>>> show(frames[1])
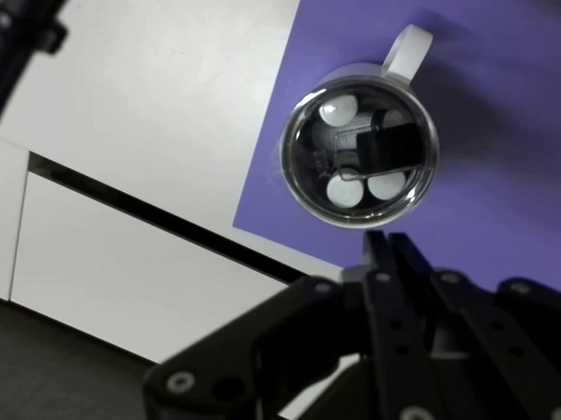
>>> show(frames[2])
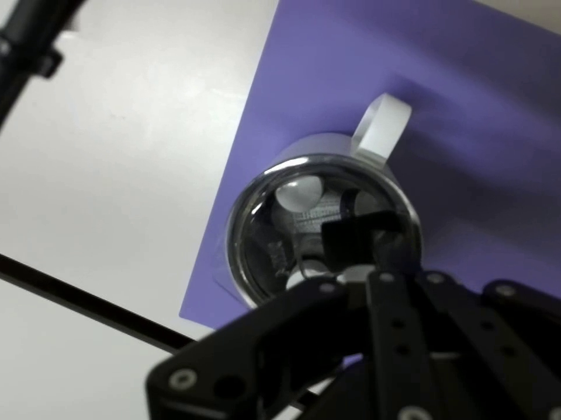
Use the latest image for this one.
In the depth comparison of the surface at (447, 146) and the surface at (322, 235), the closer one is the surface at (322, 235).
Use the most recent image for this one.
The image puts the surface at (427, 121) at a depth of 253 millimetres.
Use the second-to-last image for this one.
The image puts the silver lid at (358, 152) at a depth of 232 millimetres.
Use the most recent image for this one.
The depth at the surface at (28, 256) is 322 millimetres.
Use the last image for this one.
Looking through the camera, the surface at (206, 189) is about 287 millimetres away.
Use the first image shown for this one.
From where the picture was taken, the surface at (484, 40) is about 279 millimetres away.
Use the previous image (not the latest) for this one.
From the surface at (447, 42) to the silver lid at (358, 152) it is 120 millimetres.
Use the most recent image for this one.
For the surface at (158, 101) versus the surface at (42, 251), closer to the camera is the surface at (158, 101).
